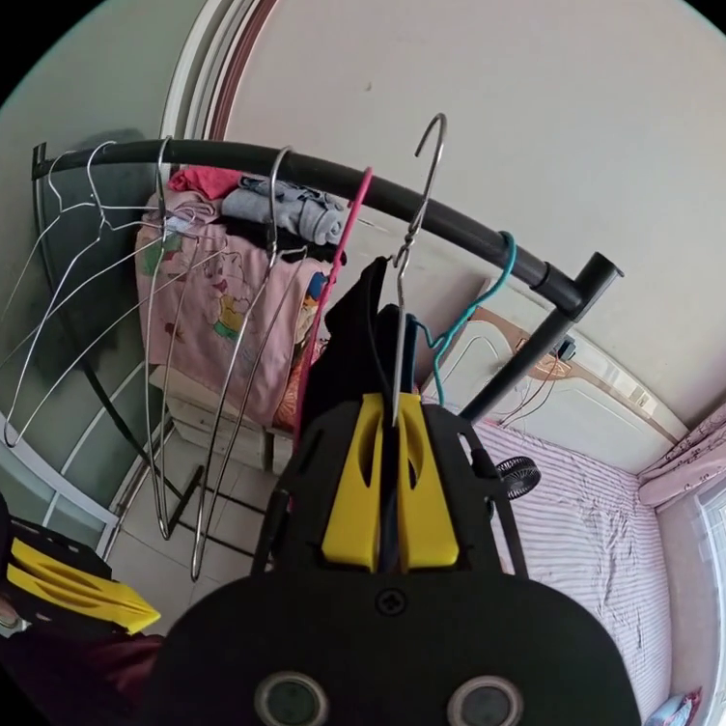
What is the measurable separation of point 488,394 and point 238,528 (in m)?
1.483

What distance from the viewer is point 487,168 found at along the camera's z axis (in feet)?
2.619

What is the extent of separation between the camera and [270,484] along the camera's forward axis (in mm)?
1421

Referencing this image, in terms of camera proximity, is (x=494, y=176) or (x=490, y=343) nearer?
(x=494, y=176)

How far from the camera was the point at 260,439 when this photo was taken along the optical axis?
1220 mm

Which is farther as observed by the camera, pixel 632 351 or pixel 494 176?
pixel 632 351

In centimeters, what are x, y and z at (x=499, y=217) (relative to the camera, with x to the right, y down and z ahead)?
(51.4, -58.3, 89.4)

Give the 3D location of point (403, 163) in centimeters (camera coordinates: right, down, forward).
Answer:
(12.9, -75.8, 86.9)

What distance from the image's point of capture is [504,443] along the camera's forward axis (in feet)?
4.140

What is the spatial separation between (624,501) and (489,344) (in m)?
1.638

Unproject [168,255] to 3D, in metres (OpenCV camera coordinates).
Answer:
(-0.704, -0.396, 0.803)

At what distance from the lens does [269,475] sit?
1.461 meters

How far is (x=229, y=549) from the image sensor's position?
1109 millimetres

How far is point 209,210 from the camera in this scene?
30.37 inches

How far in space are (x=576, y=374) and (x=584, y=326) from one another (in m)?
0.248

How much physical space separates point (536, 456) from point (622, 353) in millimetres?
757

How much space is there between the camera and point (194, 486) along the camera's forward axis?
1316mm

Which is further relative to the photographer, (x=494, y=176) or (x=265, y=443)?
(x=265, y=443)

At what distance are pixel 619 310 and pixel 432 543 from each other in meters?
1.508

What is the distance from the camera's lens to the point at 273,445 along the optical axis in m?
1.243

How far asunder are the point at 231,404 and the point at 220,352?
0.758 feet
